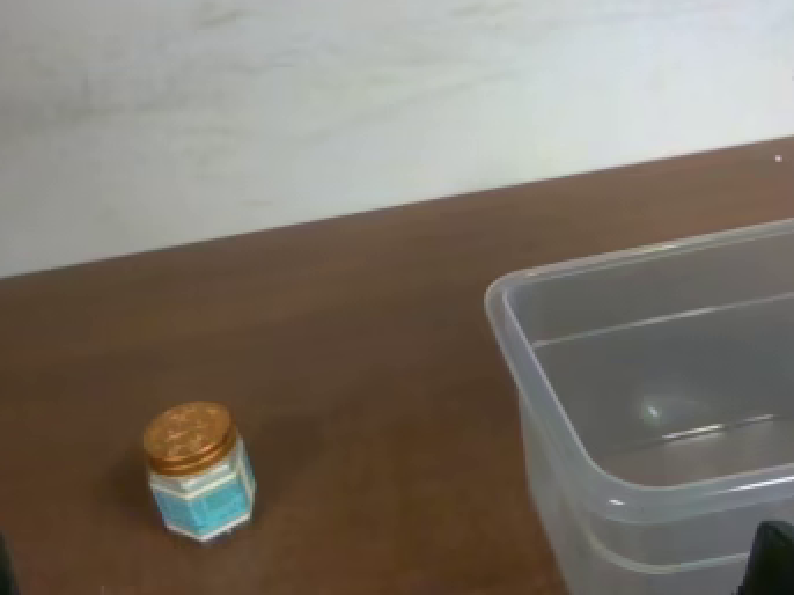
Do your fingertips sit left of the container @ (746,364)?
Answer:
yes
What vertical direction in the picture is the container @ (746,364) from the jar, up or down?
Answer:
up
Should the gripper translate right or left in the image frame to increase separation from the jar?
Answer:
right
